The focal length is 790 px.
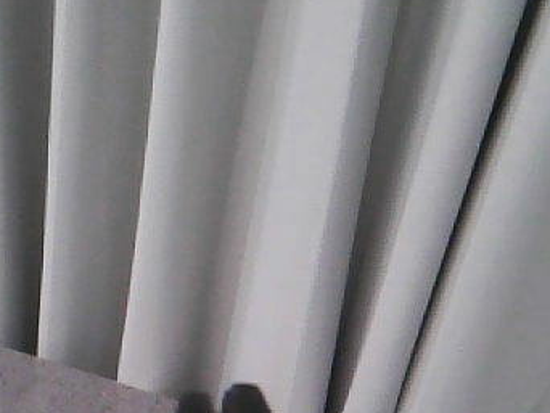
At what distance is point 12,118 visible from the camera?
2.211ft

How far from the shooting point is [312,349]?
2.088 ft

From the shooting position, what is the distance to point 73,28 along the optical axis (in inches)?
24.59

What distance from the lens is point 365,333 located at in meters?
0.633

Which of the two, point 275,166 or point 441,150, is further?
point 275,166

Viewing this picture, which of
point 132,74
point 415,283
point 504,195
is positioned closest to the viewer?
point 504,195

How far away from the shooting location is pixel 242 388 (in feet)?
0.371

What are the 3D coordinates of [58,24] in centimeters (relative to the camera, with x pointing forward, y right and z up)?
(61.9, -17.0, 14.3)

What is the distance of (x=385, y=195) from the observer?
61.3 centimetres

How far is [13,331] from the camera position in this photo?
0.742m

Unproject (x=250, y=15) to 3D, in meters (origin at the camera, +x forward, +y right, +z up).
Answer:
(0.616, -0.020, 0.147)

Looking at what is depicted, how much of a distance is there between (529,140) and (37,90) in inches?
15.89

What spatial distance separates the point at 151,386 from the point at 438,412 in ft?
0.811

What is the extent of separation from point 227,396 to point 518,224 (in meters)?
0.490

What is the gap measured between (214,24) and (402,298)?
25.0 centimetres

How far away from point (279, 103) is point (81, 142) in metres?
0.177

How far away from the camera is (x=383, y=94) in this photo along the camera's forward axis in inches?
23.58

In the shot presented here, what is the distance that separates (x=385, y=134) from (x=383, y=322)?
14.3 centimetres

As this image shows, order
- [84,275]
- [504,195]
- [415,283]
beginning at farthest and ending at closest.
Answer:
[84,275]
[415,283]
[504,195]

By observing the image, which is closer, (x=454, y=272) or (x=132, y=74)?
(x=454, y=272)

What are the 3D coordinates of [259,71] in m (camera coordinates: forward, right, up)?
(0.627, -0.012, 0.106)

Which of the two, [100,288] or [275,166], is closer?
[275,166]

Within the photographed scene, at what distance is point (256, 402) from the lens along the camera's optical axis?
0.108 m
